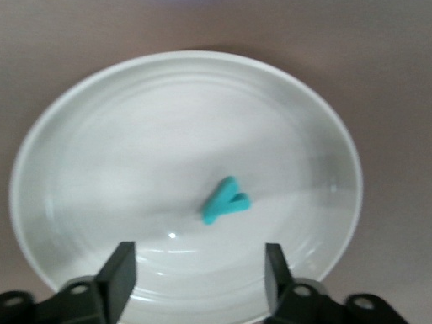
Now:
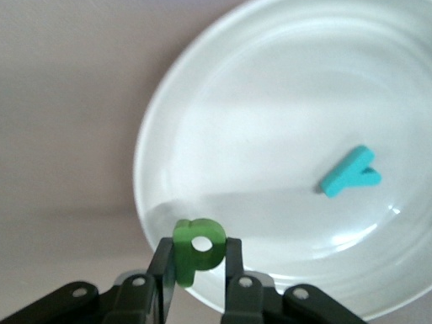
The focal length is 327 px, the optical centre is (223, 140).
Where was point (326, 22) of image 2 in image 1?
[160, 83]
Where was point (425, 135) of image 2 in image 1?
[284, 161]
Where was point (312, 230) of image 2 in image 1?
[203, 250]
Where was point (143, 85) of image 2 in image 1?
[16, 153]
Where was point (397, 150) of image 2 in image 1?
[261, 176]
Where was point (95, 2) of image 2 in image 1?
out of view
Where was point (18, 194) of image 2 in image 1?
out of view
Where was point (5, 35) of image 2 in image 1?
out of view
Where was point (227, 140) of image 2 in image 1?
[103, 189]
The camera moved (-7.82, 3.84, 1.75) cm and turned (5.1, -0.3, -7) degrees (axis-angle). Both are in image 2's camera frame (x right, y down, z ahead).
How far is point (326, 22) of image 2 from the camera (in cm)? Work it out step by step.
Match in image 1: (160, 83)
Lens distortion: small
With the camera's turn undone = (160, 83) rotated by (-5.1, 0.3, 7) degrees = (168, 106)
Parallax in x = 168 - 326 = -158 px
Pixels from centre = 168 - 223 = -55 px
Depth = (focal length · move right - pixels from centre · move ahead) / parallax = (327 · (-7.82) - (-55) · 1.75) / (-158) = (-2557.14 - (-96.25)) / (-158) = -2460.89 / (-158) = 15.6 cm
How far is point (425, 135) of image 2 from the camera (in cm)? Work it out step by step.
Match in image 1: (284, 161)
Lens distortion: small
With the camera's turn undone = (284, 161) rotated by (-5.1, 0.3, 7) degrees = (282, 198)
Parallax in x = 282 - 425 = -143 px
Pixels from centre = 282 - 223 = 59 px
Depth = (focal length · move right - pixels from centre · move ahead) / parallax = (327 · (-7.82) - 59 · 1.75) / (-143) = (-2557.14 - 103.25) / (-143) = -2660.39 / (-143) = 18.6 cm
